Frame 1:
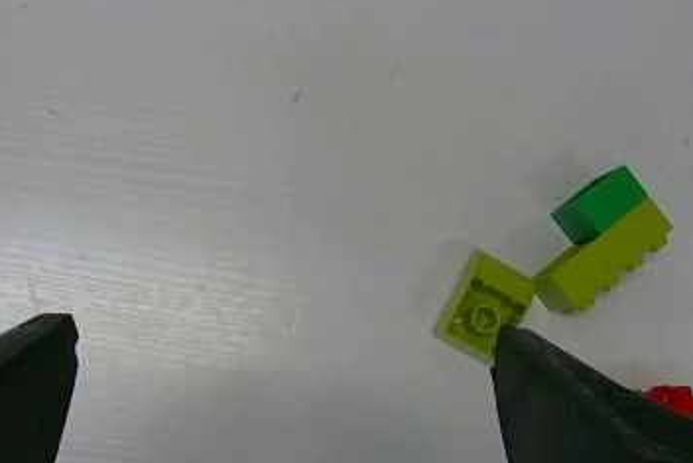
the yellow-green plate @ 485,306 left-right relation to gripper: right
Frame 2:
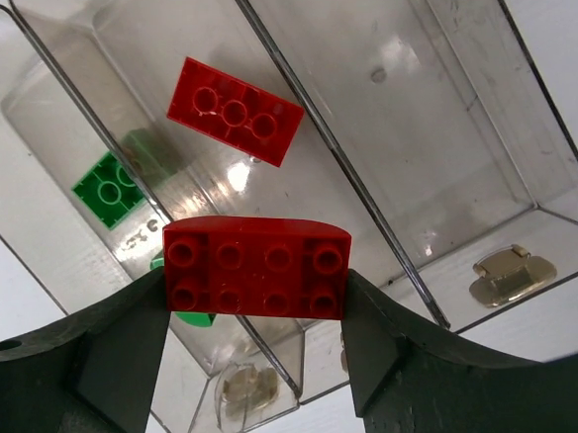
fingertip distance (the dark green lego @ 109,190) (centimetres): 12
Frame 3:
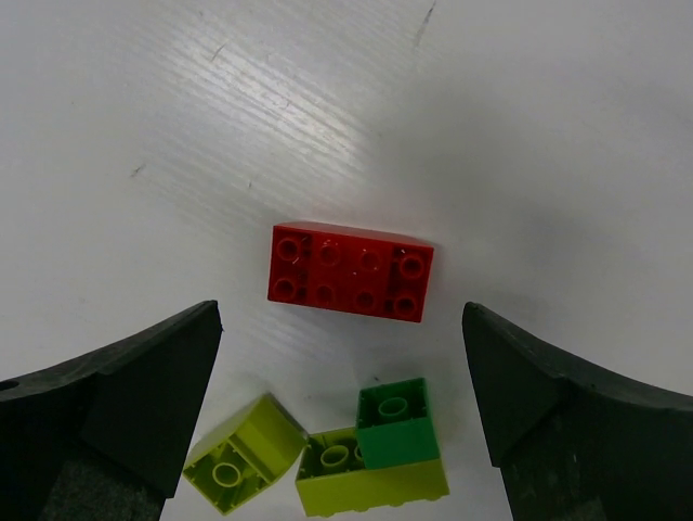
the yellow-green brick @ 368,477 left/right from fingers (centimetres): 1 to the right
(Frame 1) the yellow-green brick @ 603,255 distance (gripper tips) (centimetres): 25
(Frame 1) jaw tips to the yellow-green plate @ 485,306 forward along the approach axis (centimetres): 13
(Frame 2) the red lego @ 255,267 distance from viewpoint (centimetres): 13
